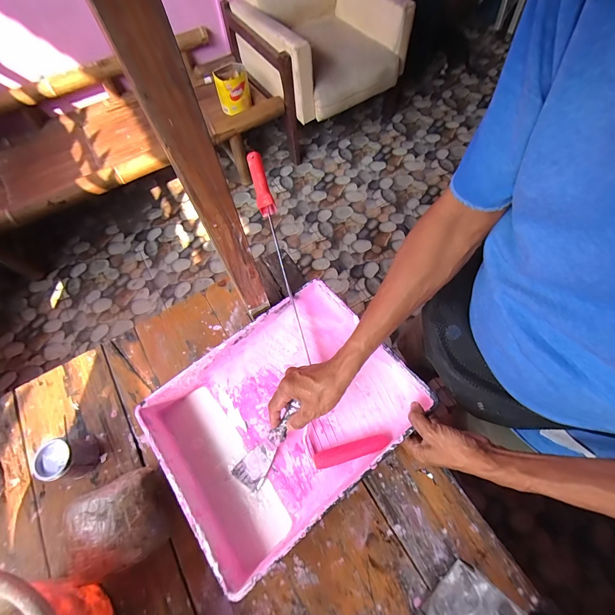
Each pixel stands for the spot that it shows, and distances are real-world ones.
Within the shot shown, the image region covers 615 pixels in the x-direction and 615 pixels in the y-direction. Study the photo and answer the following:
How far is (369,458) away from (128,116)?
191.8 cm

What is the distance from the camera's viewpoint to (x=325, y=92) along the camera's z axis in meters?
1.471

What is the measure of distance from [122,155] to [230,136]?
51.8cm

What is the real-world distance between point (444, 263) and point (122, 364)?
0.564m

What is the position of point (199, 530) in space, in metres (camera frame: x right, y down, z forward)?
(-0.135, 0.280, 0.395)

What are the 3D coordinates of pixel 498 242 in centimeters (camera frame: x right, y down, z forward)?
(20.5, -7.0, 33.8)

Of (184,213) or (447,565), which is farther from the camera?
(184,213)

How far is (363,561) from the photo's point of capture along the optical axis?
0.434 metres

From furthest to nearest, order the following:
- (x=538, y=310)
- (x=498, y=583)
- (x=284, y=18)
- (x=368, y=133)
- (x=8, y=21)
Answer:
(x=368, y=133) → (x=284, y=18) → (x=8, y=21) → (x=498, y=583) → (x=538, y=310)

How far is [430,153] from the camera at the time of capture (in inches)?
74.51

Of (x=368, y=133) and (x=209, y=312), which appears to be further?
(x=368, y=133)

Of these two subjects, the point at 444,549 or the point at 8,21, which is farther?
the point at 8,21

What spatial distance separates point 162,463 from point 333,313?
1.113 ft

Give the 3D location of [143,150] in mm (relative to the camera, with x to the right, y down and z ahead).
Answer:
(-777, -742, 1490)

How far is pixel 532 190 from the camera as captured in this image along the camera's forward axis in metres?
0.261

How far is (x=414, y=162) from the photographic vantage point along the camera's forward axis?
1848 millimetres

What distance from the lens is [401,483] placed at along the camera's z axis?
1.557 feet

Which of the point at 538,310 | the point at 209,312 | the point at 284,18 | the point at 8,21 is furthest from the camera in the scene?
the point at 284,18

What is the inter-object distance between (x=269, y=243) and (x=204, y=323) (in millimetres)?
1085

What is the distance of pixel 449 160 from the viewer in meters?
1.837

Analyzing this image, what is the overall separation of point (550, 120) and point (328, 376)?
1.023 ft

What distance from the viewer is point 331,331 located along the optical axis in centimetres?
52.9

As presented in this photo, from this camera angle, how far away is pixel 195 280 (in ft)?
4.952
